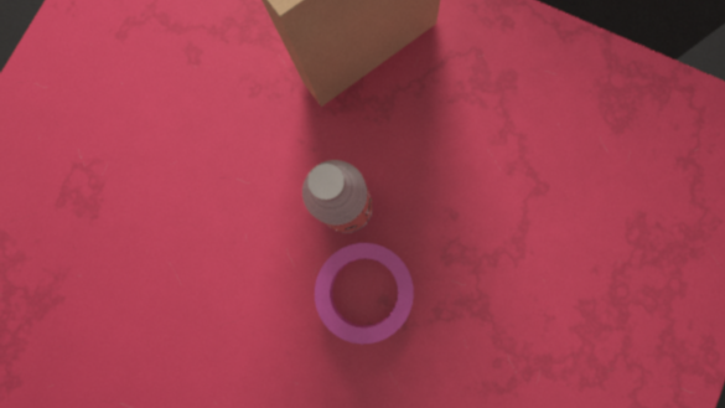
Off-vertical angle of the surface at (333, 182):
90 deg
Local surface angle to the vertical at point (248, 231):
90 deg
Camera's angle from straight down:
8 deg
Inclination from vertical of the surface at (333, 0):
0 deg
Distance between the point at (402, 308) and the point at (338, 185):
8.1 inches
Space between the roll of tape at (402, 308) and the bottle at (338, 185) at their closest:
0.6 inches
